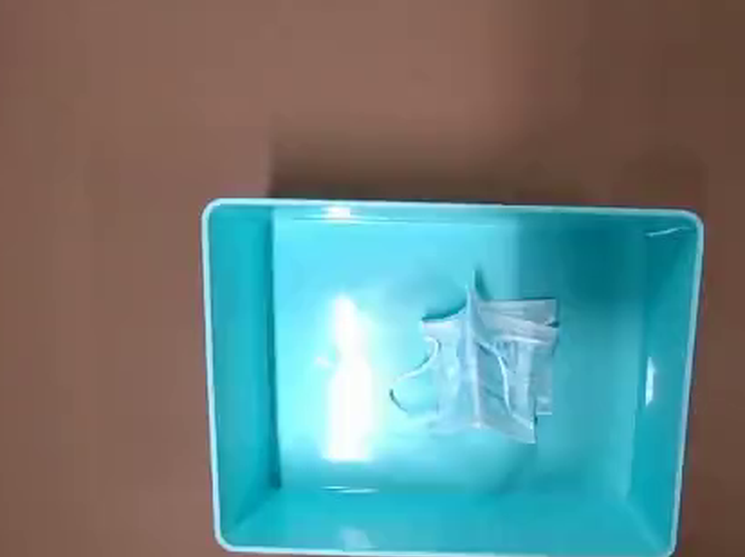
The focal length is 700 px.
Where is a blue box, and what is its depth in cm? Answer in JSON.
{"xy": [323, 289], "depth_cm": 55.3}
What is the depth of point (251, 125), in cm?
52.8
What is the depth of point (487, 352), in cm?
53.6
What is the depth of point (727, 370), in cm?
56.4
